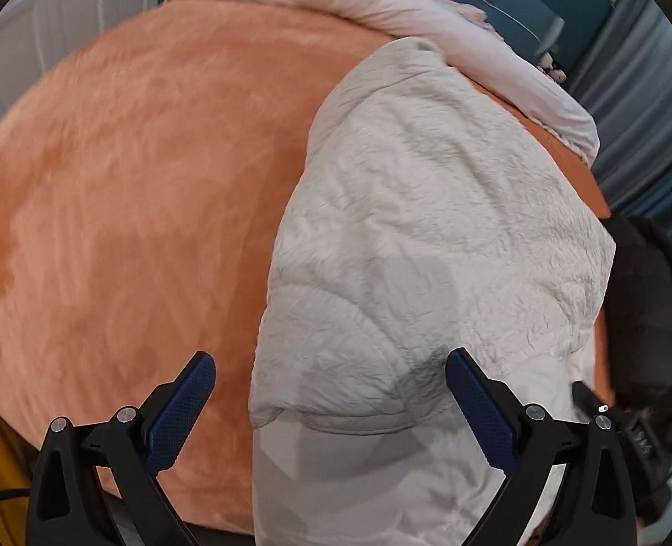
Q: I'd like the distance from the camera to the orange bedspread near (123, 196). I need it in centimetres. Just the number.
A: 20.4
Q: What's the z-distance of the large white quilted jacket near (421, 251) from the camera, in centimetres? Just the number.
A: 12.6
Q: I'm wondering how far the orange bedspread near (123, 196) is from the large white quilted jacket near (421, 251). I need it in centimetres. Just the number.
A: 25.7
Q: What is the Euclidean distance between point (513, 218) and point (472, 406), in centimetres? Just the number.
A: 11.2
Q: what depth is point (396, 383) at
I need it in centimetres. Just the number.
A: 10.5
